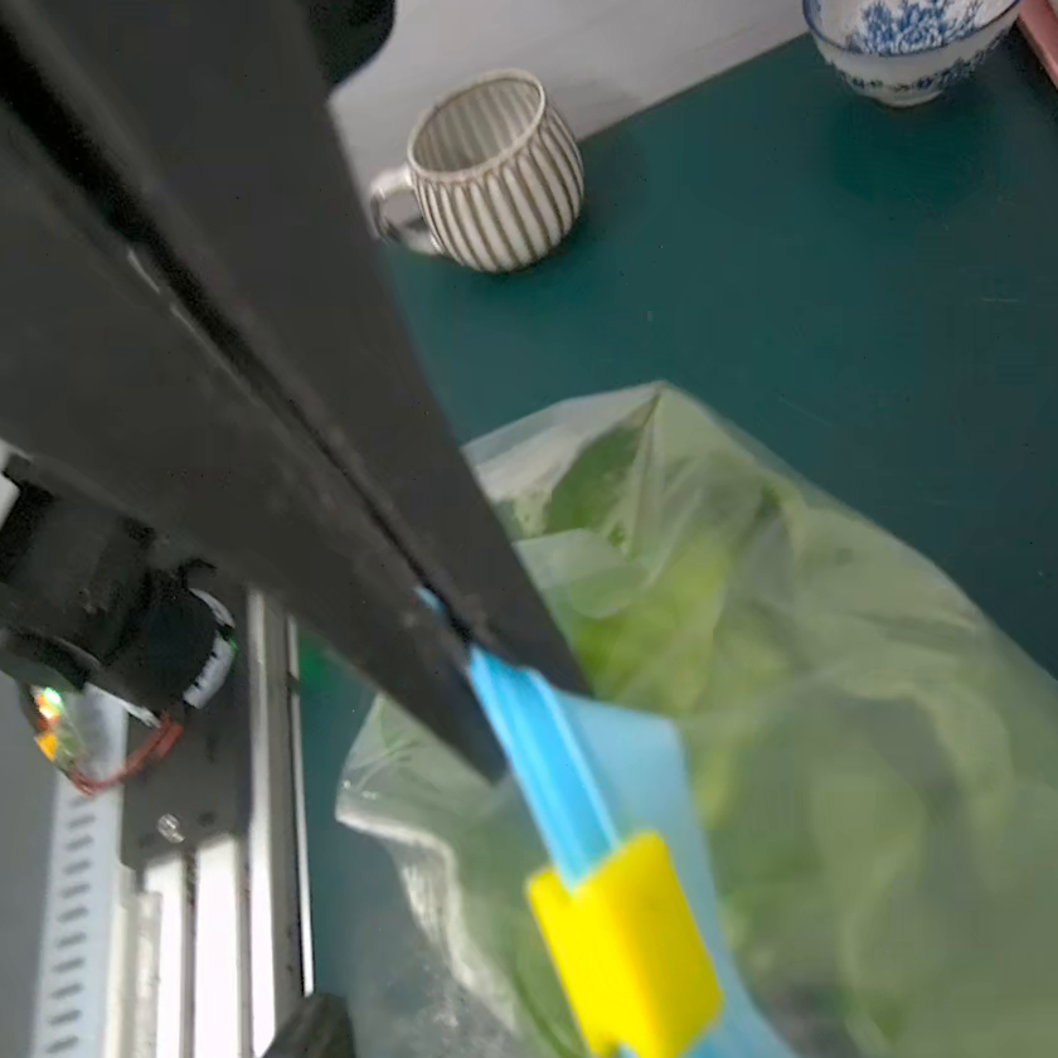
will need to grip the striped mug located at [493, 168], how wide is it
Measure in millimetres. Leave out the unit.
116

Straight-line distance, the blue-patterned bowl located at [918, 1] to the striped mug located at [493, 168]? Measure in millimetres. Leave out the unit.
270

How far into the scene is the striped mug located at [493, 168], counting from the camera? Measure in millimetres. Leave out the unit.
493

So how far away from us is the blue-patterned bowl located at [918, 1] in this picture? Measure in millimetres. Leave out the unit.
504

